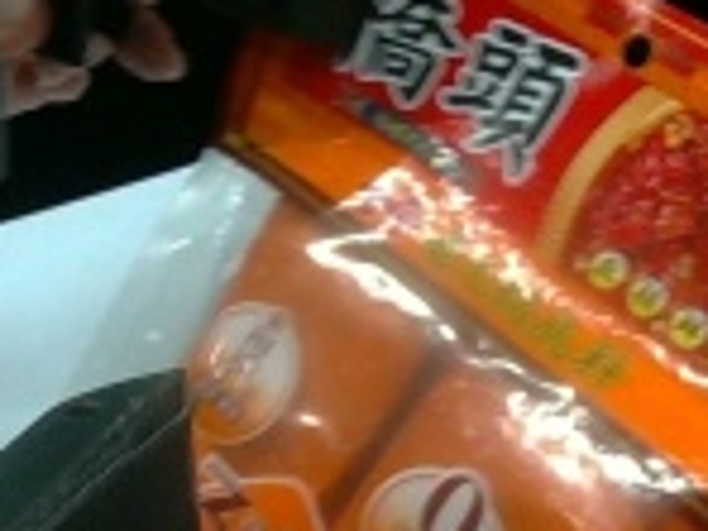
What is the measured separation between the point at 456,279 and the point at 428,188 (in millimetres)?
25

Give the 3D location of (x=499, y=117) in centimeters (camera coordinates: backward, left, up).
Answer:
(-24.6, -3.5, 3.4)

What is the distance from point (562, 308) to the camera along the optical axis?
23.2 cm

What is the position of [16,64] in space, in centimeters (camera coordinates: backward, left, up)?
(-32.5, 9.5, 5.7)

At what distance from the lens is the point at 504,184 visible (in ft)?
0.80

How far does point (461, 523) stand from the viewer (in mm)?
221

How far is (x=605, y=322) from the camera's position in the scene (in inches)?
8.95

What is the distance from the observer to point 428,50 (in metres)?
0.25

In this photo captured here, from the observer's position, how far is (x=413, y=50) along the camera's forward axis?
256 millimetres

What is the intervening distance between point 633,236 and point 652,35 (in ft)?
0.14

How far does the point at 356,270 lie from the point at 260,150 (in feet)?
0.15

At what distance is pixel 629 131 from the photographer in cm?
23.0

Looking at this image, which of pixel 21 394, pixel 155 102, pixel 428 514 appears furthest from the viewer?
pixel 155 102

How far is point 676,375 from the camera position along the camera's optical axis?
0.22 meters

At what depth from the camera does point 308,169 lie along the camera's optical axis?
269 mm

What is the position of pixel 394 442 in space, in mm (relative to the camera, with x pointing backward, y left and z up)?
(-233, -10, -40)

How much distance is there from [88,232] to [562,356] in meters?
0.43

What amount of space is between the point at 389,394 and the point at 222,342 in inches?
1.84

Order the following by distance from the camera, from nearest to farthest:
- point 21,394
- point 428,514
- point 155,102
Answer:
point 428,514 < point 21,394 < point 155,102

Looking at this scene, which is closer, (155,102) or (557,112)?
(557,112)

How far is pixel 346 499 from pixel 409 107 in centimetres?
9.5
